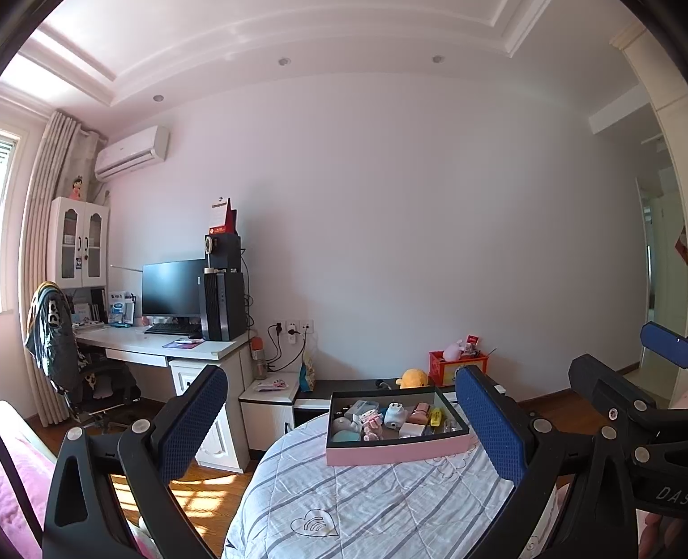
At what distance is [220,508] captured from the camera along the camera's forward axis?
33.73 inches

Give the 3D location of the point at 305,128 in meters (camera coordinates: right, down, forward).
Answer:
(-0.258, -1.046, 1.690)

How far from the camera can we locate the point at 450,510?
28.3cm

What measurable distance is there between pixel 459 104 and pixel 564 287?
1.60m

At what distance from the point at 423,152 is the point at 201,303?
166.2 cm

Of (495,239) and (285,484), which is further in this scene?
(495,239)

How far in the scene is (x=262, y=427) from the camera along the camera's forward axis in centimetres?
129.2

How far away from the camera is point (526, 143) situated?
164.7 centimetres

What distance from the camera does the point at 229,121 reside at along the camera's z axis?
1706 mm

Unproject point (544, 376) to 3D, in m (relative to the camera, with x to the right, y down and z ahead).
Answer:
(1.568, 0.735, 1.626)

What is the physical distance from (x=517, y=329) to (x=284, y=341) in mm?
1592

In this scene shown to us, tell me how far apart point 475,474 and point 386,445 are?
17.9cm

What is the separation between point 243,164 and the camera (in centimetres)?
169.6

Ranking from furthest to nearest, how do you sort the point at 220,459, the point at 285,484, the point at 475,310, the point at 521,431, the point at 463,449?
the point at 475,310 → the point at 220,459 → the point at 463,449 → the point at 285,484 → the point at 521,431

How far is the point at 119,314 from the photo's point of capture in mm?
1659

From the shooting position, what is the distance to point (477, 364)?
1423mm

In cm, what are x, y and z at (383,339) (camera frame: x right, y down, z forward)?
(24.3, 36.5, 165.8)

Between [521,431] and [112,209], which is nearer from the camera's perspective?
[521,431]

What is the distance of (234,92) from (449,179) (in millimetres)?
1783

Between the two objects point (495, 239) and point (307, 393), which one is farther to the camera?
point (495, 239)

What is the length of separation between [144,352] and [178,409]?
4.916 ft

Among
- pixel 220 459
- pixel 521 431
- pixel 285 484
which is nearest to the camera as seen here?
pixel 521 431

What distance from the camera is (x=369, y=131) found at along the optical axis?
168.0cm
